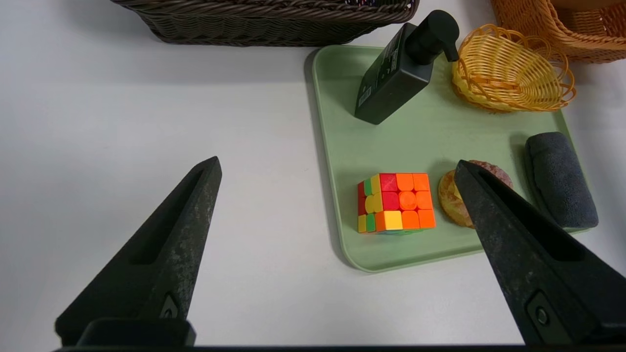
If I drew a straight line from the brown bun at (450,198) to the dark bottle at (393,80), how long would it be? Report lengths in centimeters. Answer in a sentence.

The vector from the brown bun at (450,198) to the dark bottle at (393,80) has a length of 15.0 cm.

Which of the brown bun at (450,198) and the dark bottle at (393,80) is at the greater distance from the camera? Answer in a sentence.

Between the brown bun at (450,198) and the dark bottle at (393,80), the one lying at greater depth is the brown bun.

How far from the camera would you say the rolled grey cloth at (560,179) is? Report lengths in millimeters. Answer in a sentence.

Measured from the camera, the rolled grey cloth at (560,179) is 384 mm away.

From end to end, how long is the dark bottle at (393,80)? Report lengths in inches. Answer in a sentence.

At full length, the dark bottle at (393,80) measures close to 5.3 in.

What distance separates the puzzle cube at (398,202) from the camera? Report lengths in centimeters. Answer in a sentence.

The distance between the lens and the puzzle cube at (398,202) is 29.9 cm.

